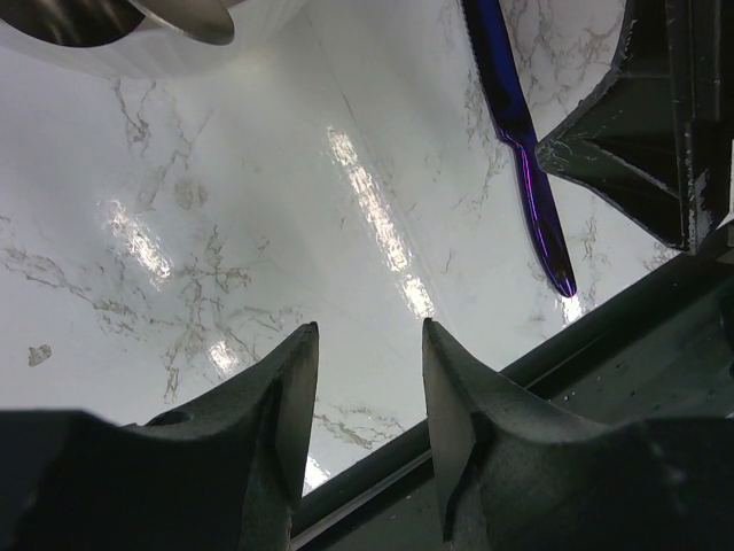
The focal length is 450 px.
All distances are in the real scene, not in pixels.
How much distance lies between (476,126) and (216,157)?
0.405 feet

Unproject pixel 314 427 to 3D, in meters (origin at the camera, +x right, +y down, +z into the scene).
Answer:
(-0.031, 0.080, 0.239)

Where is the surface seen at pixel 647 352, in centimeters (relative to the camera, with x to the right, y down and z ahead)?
(18.3, 5.1, 29.9)

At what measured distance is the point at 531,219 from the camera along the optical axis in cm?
24.4

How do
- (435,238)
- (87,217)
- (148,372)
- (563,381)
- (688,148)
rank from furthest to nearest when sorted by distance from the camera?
(563,381) → (435,238) → (148,372) → (87,217) → (688,148)

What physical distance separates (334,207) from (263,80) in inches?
2.41

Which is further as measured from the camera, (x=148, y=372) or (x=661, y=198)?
(x=148, y=372)

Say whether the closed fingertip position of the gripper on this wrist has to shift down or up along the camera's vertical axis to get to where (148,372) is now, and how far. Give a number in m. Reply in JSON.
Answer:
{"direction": "down", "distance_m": 0.025}

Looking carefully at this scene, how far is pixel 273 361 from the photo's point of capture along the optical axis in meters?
0.109

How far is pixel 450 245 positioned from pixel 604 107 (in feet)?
0.332

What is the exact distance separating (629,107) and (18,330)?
9.59 inches

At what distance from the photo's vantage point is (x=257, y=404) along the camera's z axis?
8.1 centimetres

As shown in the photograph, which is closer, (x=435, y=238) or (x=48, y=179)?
(x=48, y=179)

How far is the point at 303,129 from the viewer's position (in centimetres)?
19.6

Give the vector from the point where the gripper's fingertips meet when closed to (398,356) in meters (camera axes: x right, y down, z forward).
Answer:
(0.015, 0.024, 0.094)

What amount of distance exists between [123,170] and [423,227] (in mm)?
136

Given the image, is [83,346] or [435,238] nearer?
[83,346]

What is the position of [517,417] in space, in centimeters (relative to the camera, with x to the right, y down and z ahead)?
(2.5, 2.4, 7.6)

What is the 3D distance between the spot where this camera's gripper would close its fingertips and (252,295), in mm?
82

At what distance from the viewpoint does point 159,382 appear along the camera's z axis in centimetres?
20.7

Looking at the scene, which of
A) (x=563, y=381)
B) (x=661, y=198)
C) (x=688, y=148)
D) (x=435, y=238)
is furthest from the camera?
(x=563, y=381)

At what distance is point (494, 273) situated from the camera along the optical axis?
0.811ft

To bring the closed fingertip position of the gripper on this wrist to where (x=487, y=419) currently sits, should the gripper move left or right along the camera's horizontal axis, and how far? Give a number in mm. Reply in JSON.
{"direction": "right", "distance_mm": 21}

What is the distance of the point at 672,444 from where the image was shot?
0.108 ft

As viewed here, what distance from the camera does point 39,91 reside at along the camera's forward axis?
165mm

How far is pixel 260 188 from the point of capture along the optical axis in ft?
0.649

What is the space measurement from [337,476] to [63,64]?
23.0 cm
